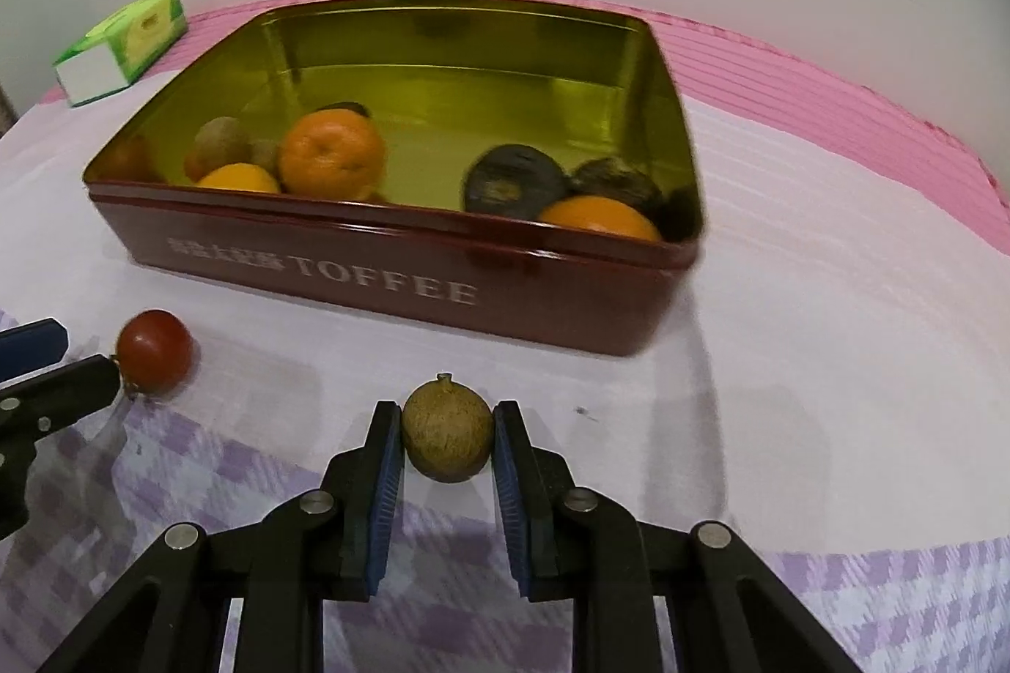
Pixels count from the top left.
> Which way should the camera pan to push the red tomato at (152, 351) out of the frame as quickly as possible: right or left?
right
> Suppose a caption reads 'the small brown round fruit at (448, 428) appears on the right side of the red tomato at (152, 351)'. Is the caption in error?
no
